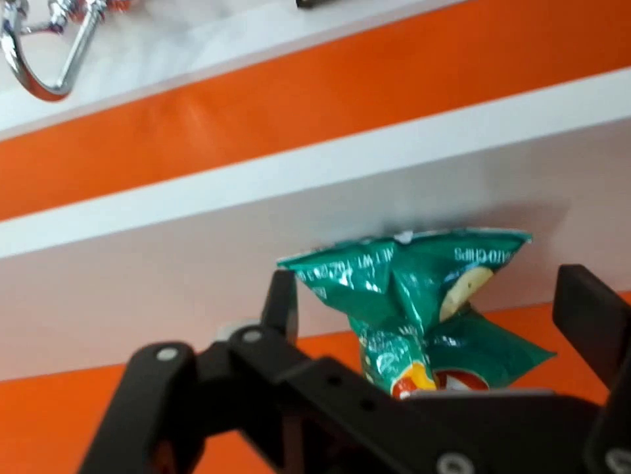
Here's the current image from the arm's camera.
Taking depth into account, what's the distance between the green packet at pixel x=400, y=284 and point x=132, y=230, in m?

0.15 metres

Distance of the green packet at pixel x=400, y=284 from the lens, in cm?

25 centimetres.

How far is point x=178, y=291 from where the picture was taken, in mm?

Looks like 333 millimetres.

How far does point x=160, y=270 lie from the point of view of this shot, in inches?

Roughly 12 inches.

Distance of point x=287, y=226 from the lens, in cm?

Approximately 27 centimetres.

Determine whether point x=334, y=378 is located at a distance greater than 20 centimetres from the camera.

No.

